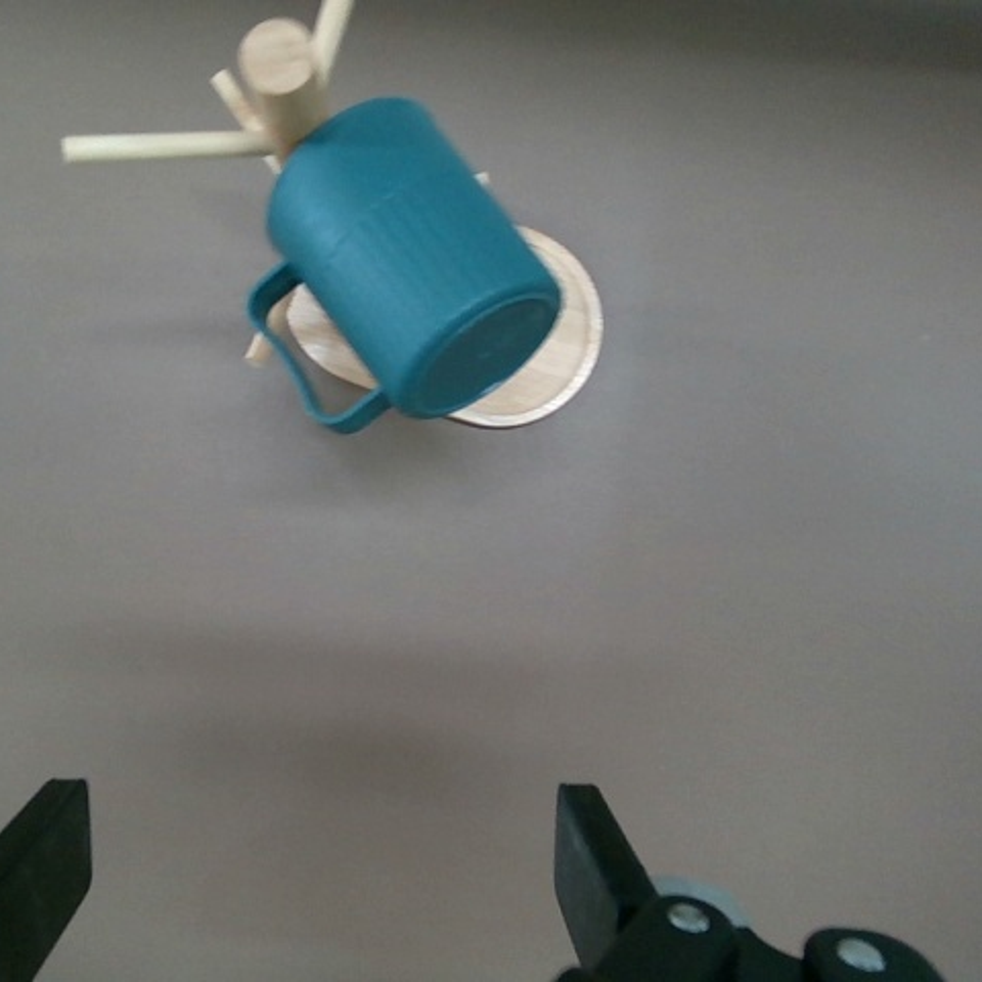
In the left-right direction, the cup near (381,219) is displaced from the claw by 1.2 cm to the right.
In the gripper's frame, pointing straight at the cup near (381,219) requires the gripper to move up.
